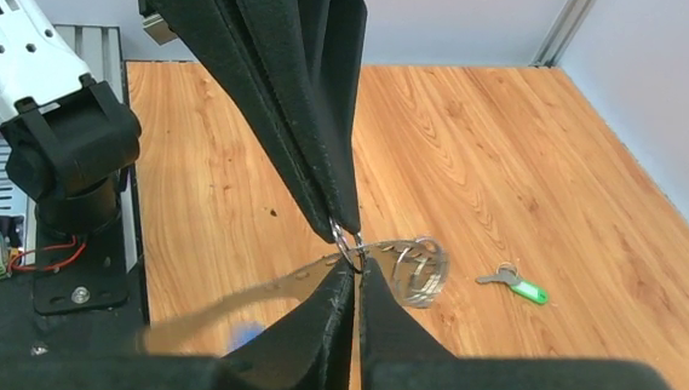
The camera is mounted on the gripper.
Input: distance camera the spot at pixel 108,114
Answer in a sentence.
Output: The distance between the camera and the spot at pixel 108,114 comes out to 406 millimeters.
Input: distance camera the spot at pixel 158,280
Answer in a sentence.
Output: The distance between the camera and the spot at pixel 158,280 comes out to 481 millimeters.
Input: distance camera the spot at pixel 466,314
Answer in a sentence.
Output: The distance between the camera and the spot at pixel 466,314 comes out to 529 millimeters.
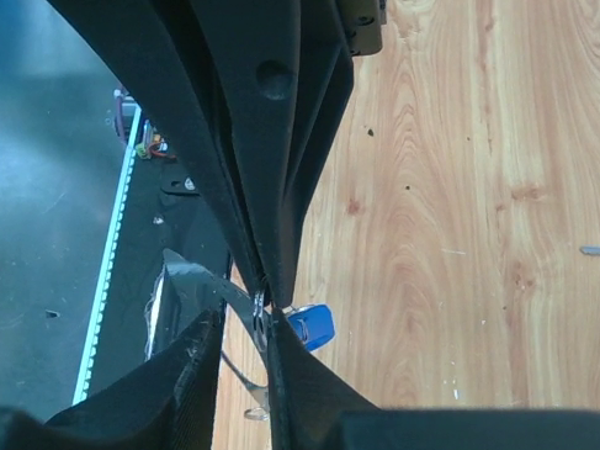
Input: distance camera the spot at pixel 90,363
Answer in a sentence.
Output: The distance between the camera and the spot at pixel 90,363 comes out to 485 millimeters.
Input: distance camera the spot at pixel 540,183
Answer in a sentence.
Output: The distance between the camera and the spot at pixel 540,183 comes out to 540 millimeters.
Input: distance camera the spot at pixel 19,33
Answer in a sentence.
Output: The distance between the camera and the spot at pixel 19,33 comes out to 653 millimeters.
